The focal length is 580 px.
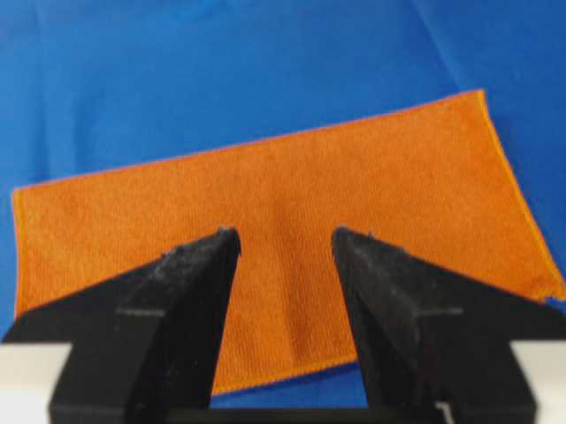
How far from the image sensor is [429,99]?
35.0 cm

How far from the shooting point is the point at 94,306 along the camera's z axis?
91 millimetres

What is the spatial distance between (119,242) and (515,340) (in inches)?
10.20

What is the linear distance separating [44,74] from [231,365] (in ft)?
0.771

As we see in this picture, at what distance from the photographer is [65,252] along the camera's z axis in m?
0.308

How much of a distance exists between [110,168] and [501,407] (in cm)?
29.6

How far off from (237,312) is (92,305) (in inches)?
7.85

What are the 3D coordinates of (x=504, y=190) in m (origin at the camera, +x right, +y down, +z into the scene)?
(0.122, -0.016, 0.311)

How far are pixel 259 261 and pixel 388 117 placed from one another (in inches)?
4.60

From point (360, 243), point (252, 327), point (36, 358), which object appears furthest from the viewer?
point (252, 327)

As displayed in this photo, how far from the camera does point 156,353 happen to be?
90 millimetres

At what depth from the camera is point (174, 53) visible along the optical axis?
377mm

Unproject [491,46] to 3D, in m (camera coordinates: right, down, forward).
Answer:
(0.136, -0.112, 0.368)

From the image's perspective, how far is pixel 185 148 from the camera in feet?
1.115

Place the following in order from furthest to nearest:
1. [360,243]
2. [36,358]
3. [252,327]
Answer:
1. [252,327]
2. [360,243]
3. [36,358]

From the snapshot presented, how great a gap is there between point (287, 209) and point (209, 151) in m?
0.060

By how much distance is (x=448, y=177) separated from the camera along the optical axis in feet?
1.039

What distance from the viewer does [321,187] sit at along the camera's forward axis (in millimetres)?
319

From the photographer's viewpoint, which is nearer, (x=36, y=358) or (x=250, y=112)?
(x=36, y=358)

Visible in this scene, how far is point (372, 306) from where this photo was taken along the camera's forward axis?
12.1 centimetres

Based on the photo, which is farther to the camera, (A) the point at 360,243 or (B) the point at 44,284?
(B) the point at 44,284

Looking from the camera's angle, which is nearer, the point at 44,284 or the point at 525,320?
the point at 525,320

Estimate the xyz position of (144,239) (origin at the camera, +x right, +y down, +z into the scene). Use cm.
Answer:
(-7.2, 1.1, 30.9)
